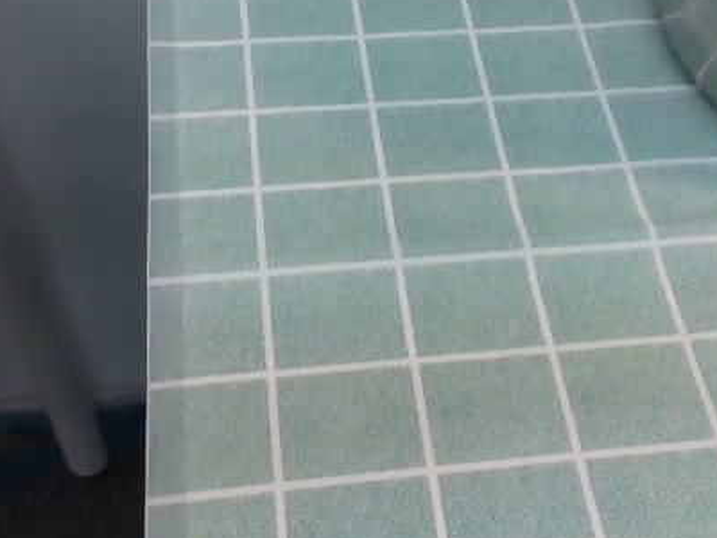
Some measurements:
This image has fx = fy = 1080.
[request] Could you estimate how far the spot at pixel (558, 158) is from the camera?
a) 16.4 inches
b) 25.9 inches
[reply] a
[request] Could you estimate how far the spot at pixel (578, 280) is from the camera?
a) 15.2 inches
b) 61.7 inches
c) 30.6 inches
[reply] a
[request] Say which is nearer to the lens: the spot at pixel (20, 485) or the spot at pixel (431, 463).
a) the spot at pixel (431, 463)
b) the spot at pixel (20, 485)
[reply] a
